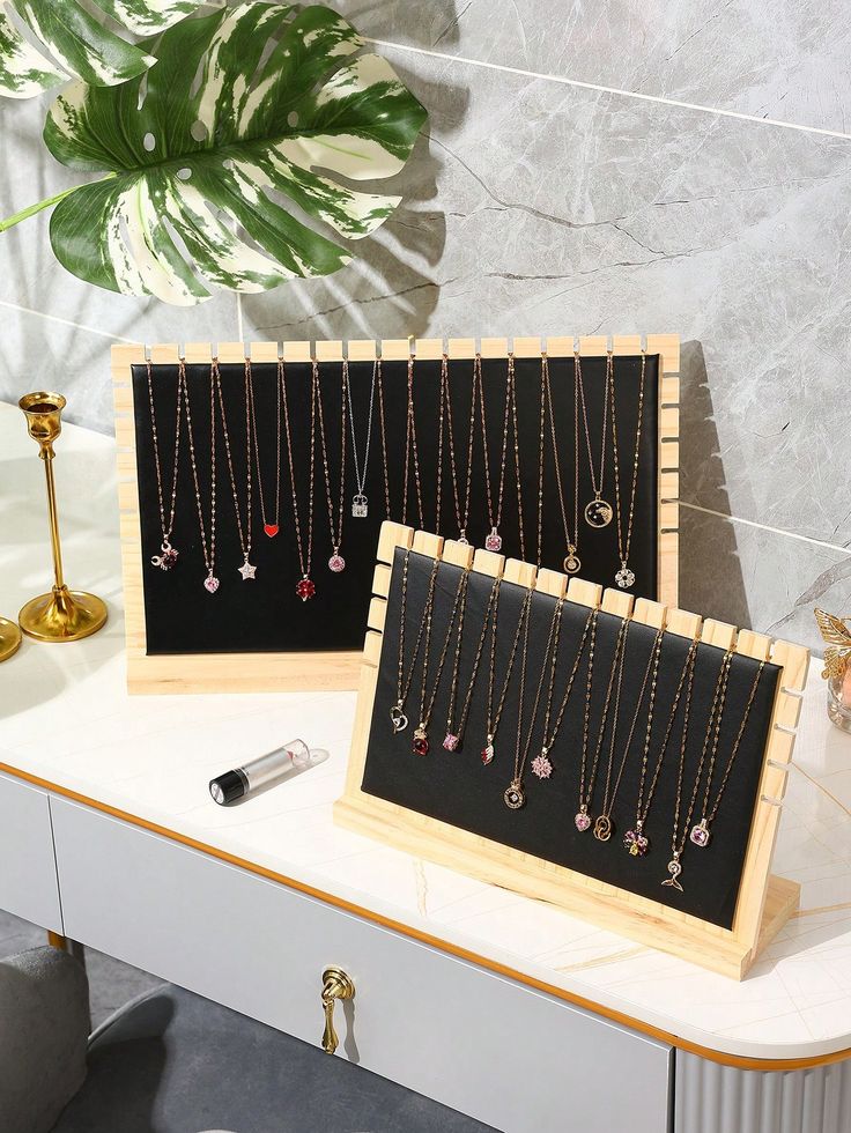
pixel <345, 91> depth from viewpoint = 1.54 metres.
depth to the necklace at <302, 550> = 1.50 metres.
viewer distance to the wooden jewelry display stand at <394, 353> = 1.47 metres.
